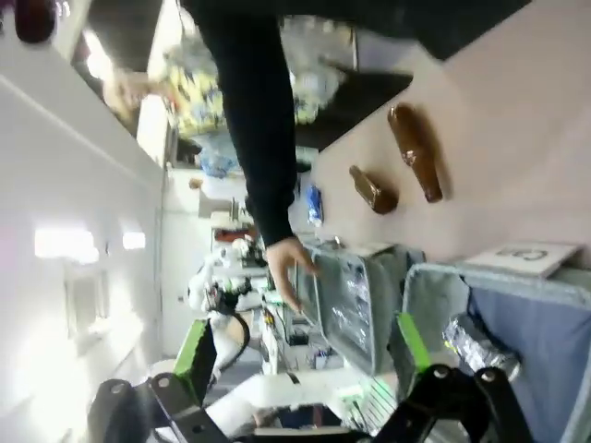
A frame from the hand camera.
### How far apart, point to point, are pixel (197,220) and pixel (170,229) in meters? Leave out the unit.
0.51

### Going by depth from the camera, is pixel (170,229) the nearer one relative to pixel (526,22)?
No.

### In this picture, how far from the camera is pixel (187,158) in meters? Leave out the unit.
5.64

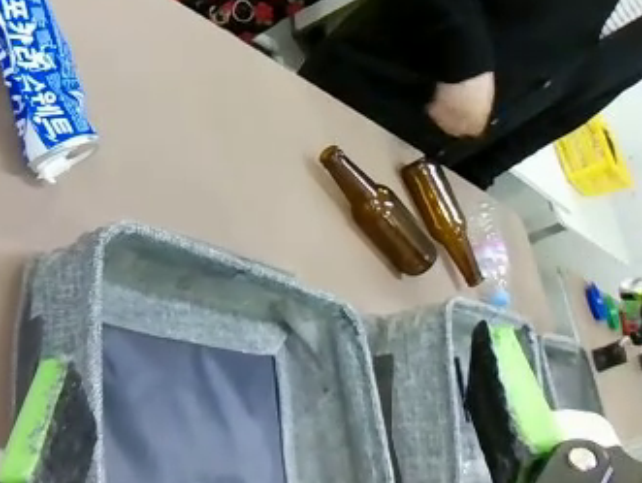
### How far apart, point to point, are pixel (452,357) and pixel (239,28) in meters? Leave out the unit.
1.43

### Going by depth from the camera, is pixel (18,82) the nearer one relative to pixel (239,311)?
Yes.

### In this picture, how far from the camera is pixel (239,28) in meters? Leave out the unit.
1.82

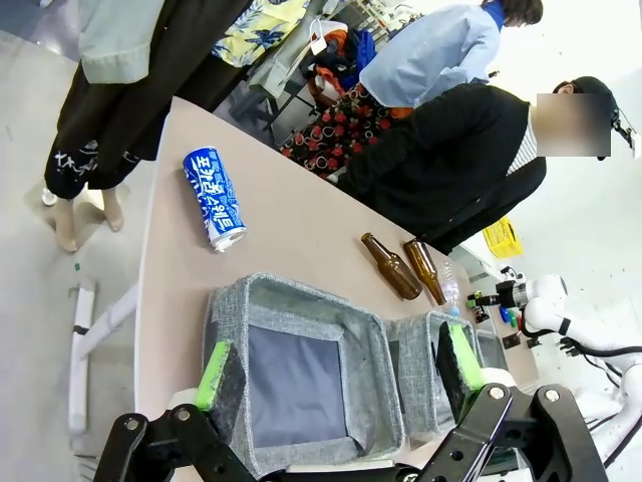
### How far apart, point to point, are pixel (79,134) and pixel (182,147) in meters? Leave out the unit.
0.33

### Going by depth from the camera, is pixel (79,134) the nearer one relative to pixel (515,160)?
Yes.

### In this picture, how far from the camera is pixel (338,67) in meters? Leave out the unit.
1.98

